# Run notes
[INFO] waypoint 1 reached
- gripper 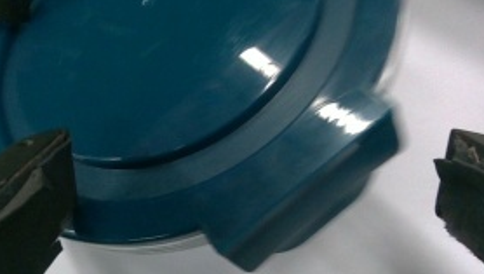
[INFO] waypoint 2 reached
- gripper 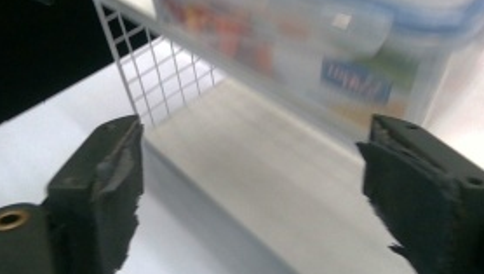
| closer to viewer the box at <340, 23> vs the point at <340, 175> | The box at <340, 23>. |
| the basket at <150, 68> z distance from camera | 0.558 metres. |
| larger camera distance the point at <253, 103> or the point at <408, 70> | The point at <253, 103>. |
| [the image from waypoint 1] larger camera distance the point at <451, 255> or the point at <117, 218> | The point at <451, 255>. |
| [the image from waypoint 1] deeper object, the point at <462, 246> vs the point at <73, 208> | The point at <462, 246>. |
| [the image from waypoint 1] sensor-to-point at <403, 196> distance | 0.142 metres. |
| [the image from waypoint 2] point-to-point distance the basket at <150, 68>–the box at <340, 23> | 0.456 metres. |
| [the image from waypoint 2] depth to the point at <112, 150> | 0.086 metres. |
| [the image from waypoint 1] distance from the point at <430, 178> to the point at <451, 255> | 0.026 metres. |
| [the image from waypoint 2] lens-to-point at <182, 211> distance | 0.391 metres. |
